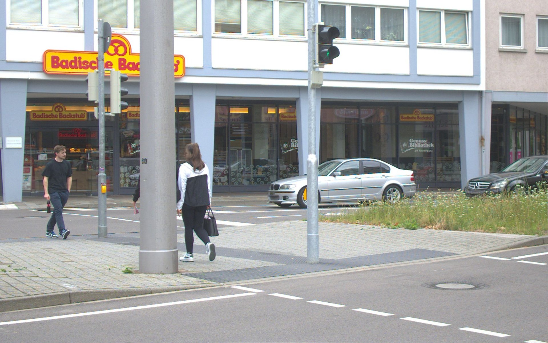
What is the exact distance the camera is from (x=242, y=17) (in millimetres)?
32607

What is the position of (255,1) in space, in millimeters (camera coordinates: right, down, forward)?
(-576, -5532, 32685)

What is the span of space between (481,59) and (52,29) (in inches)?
613

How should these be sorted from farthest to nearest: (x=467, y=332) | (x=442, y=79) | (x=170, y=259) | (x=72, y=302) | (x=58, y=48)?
(x=442, y=79) > (x=58, y=48) > (x=170, y=259) > (x=72, y=302) > (x=467, y=332)

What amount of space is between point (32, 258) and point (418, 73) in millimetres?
22814

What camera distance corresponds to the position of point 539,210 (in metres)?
18.2

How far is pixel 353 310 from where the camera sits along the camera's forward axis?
978 centimetres

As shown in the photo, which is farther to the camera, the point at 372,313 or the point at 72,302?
the point at 72,302

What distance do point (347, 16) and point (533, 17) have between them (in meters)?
7.89

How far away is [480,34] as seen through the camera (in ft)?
118

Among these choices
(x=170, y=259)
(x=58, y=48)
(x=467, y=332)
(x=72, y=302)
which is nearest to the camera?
(x=467, y=332)

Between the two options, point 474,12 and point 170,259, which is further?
point 474,12

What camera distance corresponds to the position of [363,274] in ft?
41.3

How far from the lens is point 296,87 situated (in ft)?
111

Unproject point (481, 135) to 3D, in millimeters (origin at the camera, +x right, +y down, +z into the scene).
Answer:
(7794, -1182, 36401)

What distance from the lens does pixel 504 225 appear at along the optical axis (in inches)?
672

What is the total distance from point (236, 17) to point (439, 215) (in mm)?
15785

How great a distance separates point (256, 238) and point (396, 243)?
2.85 meters

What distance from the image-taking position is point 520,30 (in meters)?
37.5

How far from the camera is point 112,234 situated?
735 inches

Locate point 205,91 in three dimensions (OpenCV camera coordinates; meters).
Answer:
(-2.20, -2.51, 32.38)

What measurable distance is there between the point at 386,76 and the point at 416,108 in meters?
7.00

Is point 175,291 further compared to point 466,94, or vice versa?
point 466,94
